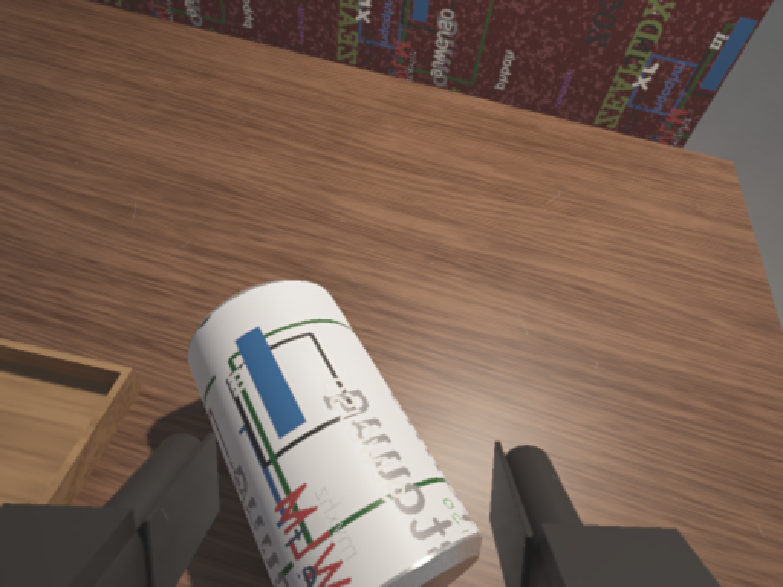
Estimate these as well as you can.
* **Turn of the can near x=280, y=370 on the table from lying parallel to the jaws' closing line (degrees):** 58
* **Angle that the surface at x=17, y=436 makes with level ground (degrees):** 0
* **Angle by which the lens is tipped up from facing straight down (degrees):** 42
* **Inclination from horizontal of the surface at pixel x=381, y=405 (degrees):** 37
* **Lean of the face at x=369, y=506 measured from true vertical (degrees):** 86
